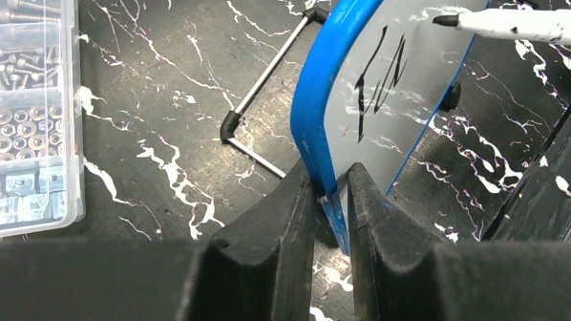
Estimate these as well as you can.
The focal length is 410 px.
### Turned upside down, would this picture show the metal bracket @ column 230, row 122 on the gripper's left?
no

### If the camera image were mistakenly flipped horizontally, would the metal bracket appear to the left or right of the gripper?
right

